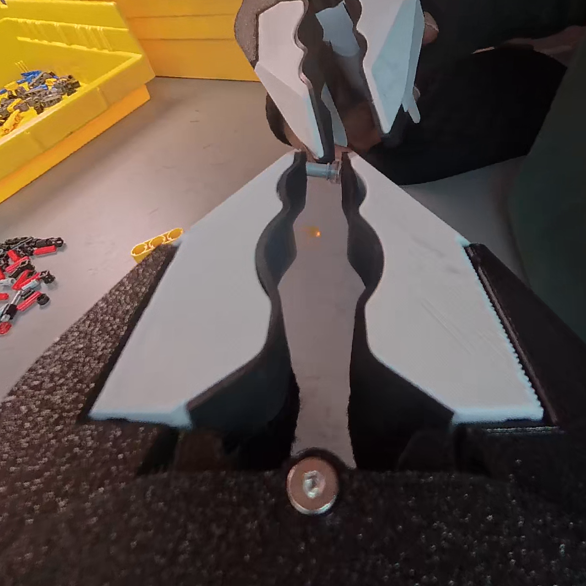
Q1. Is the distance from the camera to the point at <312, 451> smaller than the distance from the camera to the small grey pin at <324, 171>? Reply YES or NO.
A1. NO

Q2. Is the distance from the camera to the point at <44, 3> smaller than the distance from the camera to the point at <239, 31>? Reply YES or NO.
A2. NO

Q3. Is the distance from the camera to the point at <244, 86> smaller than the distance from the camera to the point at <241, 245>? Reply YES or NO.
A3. NO

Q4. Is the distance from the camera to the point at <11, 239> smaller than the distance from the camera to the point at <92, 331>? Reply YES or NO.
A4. NO

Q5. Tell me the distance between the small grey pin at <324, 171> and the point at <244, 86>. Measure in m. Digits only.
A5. 0.351

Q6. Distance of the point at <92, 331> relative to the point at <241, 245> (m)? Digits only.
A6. 0.032

